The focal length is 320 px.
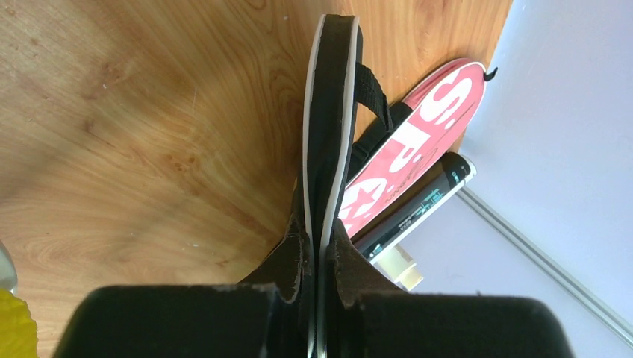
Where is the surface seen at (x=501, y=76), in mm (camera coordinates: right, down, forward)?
(309, -182, 550)

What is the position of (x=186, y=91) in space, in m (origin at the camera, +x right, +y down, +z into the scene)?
(-0.089, -0.059, 0.210)

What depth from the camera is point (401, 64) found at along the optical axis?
35.2 centimetres

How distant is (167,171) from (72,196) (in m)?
0.062

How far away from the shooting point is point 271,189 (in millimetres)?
362

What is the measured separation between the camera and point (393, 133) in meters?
0.406

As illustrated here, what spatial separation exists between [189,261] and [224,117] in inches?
7.46

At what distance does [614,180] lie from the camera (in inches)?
20.07

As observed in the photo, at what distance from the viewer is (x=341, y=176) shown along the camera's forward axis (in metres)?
0.117

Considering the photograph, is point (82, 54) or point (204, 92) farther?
point (204, 92)

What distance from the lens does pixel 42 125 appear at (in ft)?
0.556

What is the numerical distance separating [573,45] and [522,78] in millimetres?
100

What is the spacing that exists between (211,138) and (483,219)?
2.877 ft

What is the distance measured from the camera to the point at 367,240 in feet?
2.152

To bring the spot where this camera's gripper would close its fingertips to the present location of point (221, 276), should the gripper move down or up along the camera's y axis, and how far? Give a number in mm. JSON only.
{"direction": "down", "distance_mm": 109}

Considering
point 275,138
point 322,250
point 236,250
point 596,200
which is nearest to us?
point 322,250

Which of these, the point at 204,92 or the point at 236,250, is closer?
the point at 204,92

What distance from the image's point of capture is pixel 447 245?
0.915 meters

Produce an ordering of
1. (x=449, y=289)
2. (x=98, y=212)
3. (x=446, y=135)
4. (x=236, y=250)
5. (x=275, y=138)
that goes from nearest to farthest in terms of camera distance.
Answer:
(x=98, y=212), (x=275, y=138), (x=236, y=250), (x=446, y=135), (x=449, y=289)

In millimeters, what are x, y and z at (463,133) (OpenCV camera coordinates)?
(311, -109, 711)

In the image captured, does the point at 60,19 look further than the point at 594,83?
No

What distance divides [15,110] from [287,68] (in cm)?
16.5

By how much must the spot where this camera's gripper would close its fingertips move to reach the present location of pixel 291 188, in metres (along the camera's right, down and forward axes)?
(-0.036, -0.010, 0.240)

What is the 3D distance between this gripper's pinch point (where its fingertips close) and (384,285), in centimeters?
7.6

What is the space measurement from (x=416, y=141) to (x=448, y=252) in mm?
564

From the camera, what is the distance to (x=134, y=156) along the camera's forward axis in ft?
0.719

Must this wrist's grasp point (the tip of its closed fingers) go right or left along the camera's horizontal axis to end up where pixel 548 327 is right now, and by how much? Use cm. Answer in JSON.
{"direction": "right", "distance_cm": 2.4}
